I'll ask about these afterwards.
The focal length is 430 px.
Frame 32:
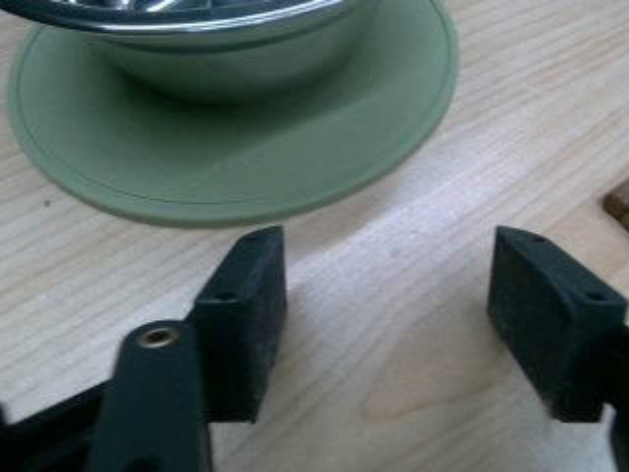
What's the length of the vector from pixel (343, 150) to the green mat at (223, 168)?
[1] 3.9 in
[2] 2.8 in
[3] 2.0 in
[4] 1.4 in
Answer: [4] 1.4 in
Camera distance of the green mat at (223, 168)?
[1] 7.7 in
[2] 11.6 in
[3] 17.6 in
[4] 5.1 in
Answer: [4] 5.1 in
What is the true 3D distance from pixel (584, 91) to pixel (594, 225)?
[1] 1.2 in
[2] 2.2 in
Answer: [2] 2.2 in
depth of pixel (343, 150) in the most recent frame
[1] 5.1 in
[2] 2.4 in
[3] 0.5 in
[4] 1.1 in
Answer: [1] 5.1 in
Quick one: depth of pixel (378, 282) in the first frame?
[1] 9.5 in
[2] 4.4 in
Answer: [2] 4.4 in
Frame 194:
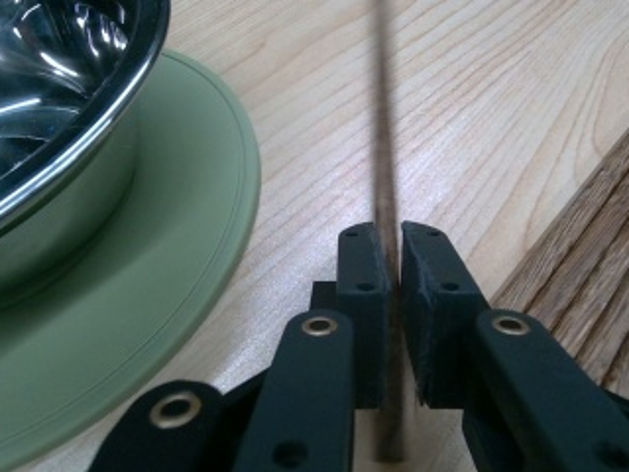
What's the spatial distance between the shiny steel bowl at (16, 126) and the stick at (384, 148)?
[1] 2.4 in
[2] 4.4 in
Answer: [2] 4.4 in
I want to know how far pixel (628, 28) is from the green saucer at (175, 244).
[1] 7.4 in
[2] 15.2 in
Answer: [1] 7.4 in
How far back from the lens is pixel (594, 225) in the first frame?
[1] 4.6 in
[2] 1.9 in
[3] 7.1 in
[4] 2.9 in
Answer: [1] 4.6 in
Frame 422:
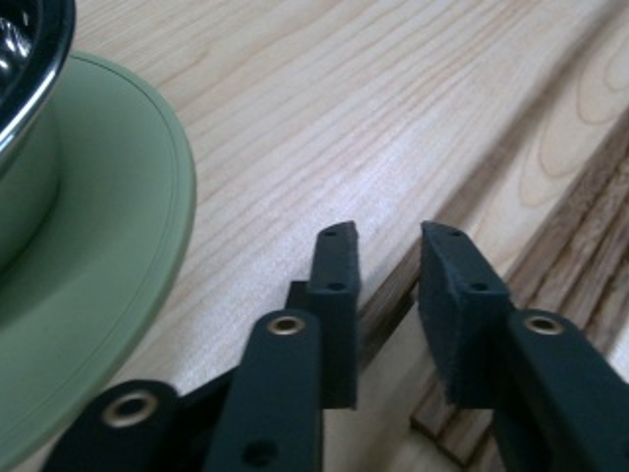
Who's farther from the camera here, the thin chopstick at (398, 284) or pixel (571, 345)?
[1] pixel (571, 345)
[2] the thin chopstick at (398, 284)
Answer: [2] the thin chopstick at (398, 284)
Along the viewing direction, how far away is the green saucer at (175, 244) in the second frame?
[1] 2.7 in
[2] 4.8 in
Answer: [2] 4.8 in
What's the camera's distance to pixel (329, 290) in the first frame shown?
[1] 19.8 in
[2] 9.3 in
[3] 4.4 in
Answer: [3] 4.4 in
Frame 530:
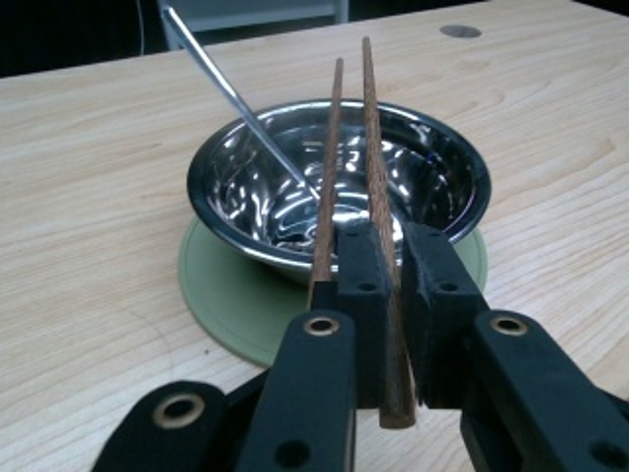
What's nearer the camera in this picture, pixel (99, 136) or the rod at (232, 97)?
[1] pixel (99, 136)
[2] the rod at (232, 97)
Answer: [2] the rod at (232, 97)
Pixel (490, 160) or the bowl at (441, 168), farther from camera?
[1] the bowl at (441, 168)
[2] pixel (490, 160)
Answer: [2] pixel (490, 160)
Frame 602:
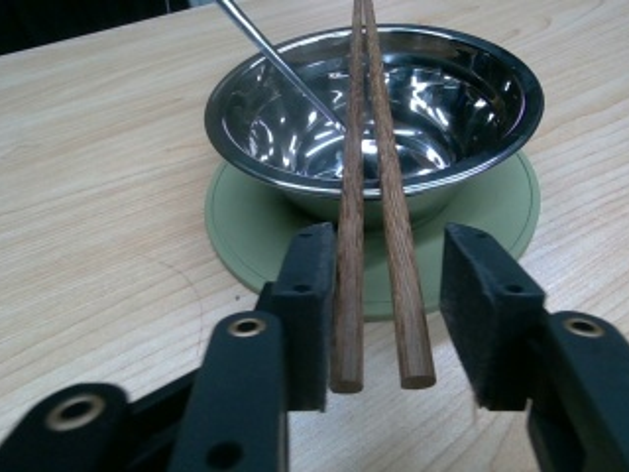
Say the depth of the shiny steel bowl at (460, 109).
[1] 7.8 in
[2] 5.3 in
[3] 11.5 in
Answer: [1] 7.8 in
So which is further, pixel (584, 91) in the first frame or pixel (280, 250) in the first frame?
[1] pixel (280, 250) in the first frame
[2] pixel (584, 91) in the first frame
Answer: [2] pixel (584, 91) in the first frame
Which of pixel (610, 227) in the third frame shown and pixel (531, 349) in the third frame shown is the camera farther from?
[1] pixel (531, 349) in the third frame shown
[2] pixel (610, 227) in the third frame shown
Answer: [2] pixel (610, 227) in the third frame shown
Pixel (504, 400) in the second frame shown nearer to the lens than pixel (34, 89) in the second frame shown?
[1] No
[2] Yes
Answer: [2] Yes
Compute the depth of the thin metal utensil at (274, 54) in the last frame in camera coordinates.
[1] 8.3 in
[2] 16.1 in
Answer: [1] 8.3 in
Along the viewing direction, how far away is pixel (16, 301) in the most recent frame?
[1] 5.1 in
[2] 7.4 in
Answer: [2] 7.4 in
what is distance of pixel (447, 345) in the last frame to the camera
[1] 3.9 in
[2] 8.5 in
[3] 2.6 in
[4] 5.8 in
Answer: [4] 5.8 in
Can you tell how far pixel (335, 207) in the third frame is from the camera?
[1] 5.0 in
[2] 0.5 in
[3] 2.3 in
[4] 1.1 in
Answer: [1] 5.0 in
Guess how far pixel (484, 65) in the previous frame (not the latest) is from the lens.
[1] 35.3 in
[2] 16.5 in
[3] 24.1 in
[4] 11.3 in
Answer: [2] 16.5 in
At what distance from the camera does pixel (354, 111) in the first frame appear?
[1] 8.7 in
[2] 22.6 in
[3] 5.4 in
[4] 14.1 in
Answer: [3] 5.4 in
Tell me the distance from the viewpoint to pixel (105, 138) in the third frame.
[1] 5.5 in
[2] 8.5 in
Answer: [1] 5.5 in
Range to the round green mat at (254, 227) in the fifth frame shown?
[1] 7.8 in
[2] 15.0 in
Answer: [1] 7.8 in
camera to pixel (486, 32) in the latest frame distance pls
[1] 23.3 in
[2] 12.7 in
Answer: [2] 12.7 in
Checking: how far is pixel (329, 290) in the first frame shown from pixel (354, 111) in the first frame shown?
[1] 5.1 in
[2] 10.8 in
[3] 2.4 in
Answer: [3] 2.4 in
